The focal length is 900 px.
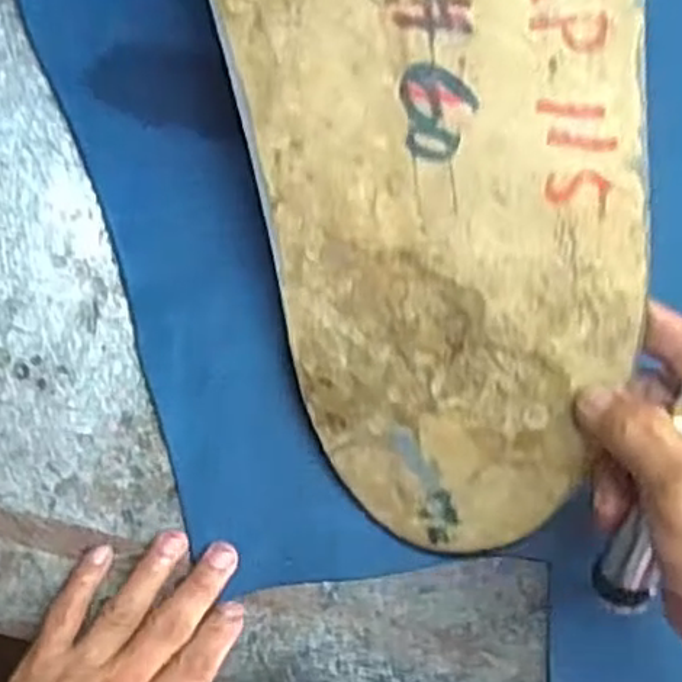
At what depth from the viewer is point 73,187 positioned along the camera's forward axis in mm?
418

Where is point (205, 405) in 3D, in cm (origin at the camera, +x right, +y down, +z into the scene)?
(-6.5, 3.2, 42.3)

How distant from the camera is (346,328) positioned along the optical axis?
1.341 feet

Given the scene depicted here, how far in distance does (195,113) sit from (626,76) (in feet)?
0.587

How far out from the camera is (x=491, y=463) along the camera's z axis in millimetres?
413

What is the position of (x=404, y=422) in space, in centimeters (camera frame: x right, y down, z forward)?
(2.6, 3.9, 41.4)

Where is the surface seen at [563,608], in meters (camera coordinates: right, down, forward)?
(0.107, 0.134, 0.450)

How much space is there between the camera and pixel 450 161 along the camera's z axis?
0.382m

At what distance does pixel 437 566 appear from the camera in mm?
443

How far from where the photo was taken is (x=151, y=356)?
42.1cm

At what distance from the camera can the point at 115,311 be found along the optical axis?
420mm

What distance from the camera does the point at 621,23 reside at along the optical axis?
1.188 feet

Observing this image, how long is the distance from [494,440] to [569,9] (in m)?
0.165

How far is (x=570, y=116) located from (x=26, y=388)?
0.253m

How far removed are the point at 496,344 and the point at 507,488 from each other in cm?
6.6

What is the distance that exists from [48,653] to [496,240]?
0.259m

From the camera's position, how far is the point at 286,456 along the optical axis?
1.400 ft
